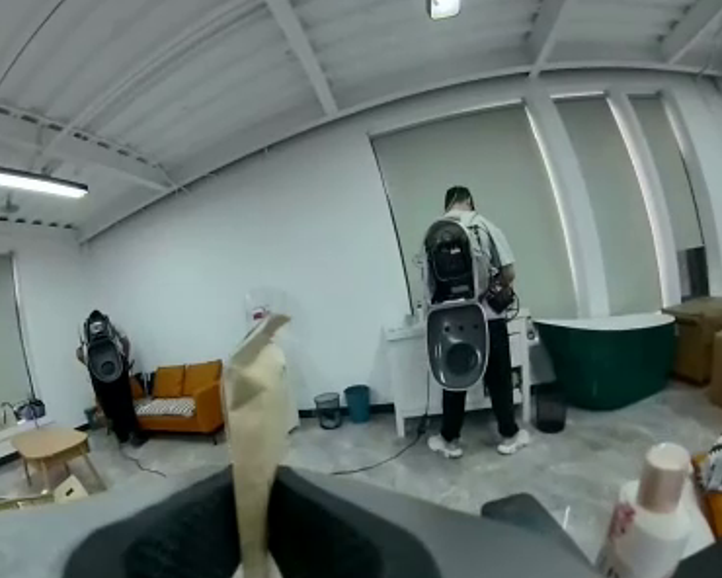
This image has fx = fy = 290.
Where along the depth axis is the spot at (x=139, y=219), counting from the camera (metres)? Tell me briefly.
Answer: The spot at (x=139, y=219) sits 2.956 m from the camera.
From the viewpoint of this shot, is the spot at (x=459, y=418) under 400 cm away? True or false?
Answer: True
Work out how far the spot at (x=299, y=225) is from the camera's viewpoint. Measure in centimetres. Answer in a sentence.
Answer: The spot at (x=299, y=225) has a depth from the camera of 275.5 cm.
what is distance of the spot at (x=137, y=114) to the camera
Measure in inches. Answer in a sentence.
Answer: From the lens, the spot at (x=137, y=114) is about 68.7 in away.
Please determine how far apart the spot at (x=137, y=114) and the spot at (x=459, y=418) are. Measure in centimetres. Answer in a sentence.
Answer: The direct distance between the spot at (x=137, y=114) and the spot at (x=459, y=418) works out to 325.6 cm.
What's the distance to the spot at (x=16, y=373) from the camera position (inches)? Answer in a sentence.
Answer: From where the picture was taken, the spot at (x=16, y=373) is about 72.2 in away.
